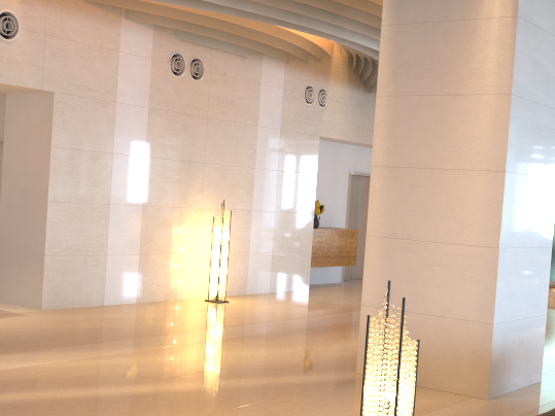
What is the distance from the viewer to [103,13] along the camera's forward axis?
11313 mm

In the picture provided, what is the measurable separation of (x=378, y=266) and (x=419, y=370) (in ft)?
3.19

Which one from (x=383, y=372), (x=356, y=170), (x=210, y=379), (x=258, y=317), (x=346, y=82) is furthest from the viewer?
(x=356, y=170)

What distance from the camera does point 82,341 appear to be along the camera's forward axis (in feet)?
29.1

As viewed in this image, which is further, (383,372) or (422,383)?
(422,383)

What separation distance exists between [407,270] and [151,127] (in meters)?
5.28

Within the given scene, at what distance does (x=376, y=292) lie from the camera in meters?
8.14

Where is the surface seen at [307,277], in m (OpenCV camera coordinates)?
(0.50, 1.18, 15.42)

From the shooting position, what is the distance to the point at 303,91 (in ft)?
49.1

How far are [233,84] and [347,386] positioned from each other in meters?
6.83

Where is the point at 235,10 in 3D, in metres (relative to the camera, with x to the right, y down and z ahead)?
(-0.47, -2.18, 10.13)

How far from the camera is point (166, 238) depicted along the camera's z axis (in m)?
12.5

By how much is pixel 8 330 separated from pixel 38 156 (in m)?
2.50

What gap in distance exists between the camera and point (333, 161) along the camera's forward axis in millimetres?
16792

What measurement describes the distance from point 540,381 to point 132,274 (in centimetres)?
563

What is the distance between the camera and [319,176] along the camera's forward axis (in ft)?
54.0

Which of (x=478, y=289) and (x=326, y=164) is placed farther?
(x=326, y=164)

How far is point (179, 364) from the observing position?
808 centimetres

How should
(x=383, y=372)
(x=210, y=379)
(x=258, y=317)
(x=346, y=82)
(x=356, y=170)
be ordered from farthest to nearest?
1. (x=356, y=170)
2. (x=346, y=82)
3. (x=258, y=317)
4. (x=210, y=379)
5. (x=383, y=372)

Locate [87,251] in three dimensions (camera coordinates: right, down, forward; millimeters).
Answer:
(-2381, 548, 11325)

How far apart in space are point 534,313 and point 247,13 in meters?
4.54

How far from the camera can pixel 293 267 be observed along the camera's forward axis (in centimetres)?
1507
